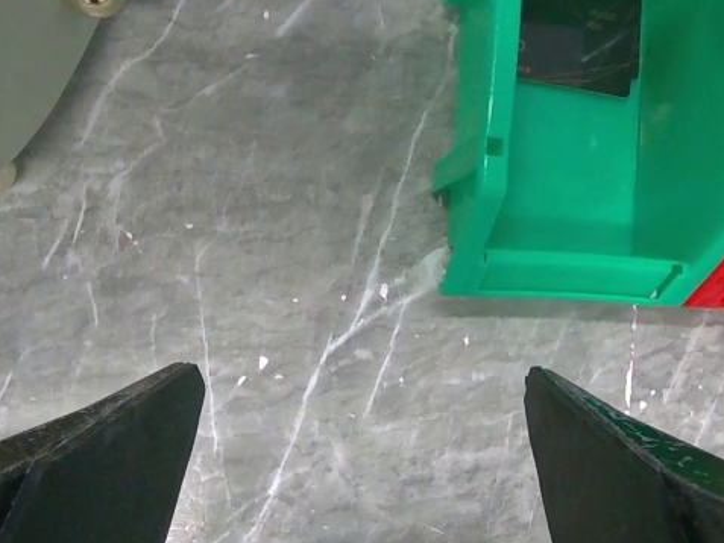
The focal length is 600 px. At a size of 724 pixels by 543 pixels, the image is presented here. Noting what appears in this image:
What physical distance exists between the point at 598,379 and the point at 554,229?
0.083m

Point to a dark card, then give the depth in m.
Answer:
[580,28], 0.301 m

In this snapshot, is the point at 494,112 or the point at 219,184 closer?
the point at 494,112

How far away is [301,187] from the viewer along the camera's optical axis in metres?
0.286

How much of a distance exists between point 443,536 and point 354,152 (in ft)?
0.646

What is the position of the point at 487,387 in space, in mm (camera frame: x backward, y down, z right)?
(-297, 59, 64)

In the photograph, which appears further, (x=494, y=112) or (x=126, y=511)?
(x=494, y=112)

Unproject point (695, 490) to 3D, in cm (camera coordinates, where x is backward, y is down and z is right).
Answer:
(-7.7, 3.0, 4.5)

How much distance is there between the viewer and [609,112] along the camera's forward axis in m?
0.306

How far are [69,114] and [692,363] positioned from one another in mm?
335

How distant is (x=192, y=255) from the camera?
27.9 centimetres

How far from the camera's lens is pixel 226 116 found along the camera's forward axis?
282 millimetres

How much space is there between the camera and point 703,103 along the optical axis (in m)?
0.260

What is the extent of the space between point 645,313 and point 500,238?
0.091 m

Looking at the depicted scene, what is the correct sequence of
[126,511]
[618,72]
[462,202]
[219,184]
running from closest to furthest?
[126,511] < [462,202] < [219,184] < [618,72]

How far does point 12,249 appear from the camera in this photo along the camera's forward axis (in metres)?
0.269

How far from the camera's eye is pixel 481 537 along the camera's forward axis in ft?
0.970

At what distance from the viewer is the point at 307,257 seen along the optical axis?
0.939ft

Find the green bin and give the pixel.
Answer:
[585,228]
